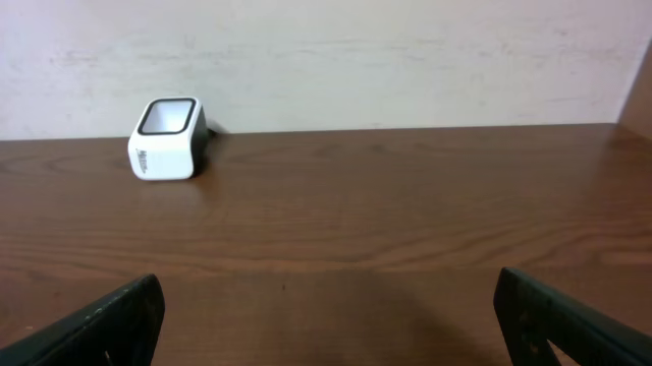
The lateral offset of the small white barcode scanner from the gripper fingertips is 210 millimeters left.
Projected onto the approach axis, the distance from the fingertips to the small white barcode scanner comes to 354 millimeters.
